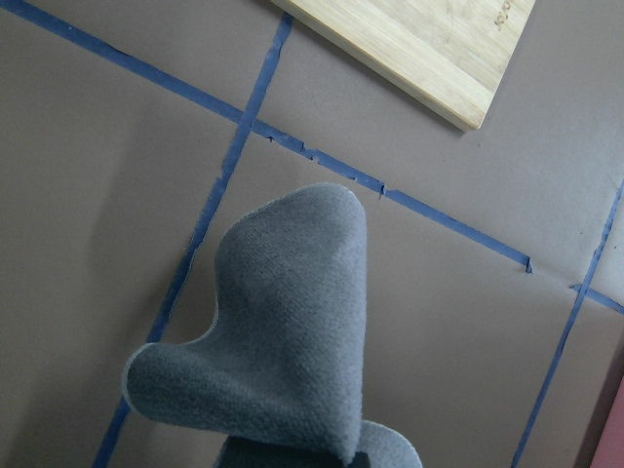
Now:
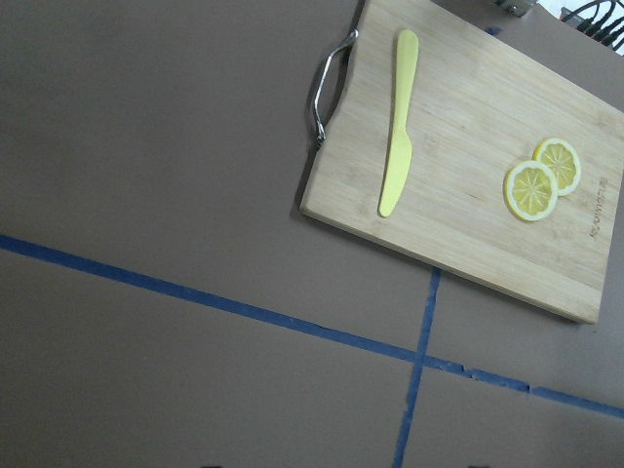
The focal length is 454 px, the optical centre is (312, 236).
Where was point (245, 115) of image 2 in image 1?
out of view
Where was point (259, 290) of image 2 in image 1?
out of view
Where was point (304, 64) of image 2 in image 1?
out of view
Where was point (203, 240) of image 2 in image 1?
out of view
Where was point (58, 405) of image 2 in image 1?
out of view
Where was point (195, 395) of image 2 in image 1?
out of view
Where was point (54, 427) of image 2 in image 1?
out of view
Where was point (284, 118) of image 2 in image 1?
out of view
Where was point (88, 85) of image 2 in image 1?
out of view
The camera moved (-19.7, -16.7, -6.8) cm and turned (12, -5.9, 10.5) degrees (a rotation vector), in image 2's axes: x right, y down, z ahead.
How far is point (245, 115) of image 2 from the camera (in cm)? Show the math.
Same point in image 1: out of view, so can't triangulate
Depth by eye ≈ 39.6 cm
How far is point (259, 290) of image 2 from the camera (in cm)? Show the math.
Same point in image 1: out of view, so can't triangulate
Depth by eye ≈ 37.8 cm
